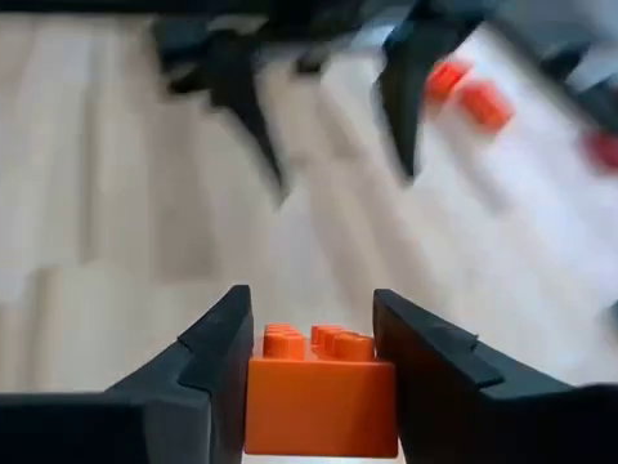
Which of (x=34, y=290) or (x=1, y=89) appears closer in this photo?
(x=34, y=290)

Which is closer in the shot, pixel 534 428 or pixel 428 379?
pixel 534 428

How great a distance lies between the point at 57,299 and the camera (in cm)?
27.7

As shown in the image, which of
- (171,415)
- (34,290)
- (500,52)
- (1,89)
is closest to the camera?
(171,415)

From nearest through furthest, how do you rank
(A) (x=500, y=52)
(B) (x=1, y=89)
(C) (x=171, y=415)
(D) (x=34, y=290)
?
(C) (x=171, y=415)
(D) (x=34, y=290)
(B) (x=1, y=89)
(A) (x=500, y=52)

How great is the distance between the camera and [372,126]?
0.468 m

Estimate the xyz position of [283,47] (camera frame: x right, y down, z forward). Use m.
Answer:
(-0.014, -0.098, 0.221)

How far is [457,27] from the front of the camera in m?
0.223

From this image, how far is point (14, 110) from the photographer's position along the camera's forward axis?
1.244 feet

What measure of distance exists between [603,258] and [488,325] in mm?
160

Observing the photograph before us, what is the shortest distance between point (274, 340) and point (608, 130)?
0.604 m

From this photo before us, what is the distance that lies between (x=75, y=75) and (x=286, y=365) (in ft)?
1.521

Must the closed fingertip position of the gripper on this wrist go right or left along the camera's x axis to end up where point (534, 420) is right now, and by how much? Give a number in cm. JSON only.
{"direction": "right", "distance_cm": 2.4}

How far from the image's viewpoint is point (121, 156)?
0.369 meters

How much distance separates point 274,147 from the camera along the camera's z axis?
0.715 feet

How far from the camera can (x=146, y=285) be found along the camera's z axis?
0.974 ft

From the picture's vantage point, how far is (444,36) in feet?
0.727

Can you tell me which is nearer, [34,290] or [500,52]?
[34,290]

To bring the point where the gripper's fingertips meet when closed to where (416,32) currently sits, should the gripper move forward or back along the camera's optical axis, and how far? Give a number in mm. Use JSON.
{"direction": "forward", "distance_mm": 114}

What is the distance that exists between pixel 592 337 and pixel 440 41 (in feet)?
0.895

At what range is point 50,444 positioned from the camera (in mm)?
35

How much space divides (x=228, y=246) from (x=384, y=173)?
0.180 m

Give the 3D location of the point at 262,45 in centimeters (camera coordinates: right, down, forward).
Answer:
(-2.5, -9.6, 21.4)

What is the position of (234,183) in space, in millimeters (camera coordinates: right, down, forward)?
(-68, -44, 376)

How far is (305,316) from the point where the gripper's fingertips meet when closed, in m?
0.204

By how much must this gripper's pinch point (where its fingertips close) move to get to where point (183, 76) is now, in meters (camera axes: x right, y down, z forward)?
(-0.069, -0.101, 0.107)

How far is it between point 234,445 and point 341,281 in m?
0.261
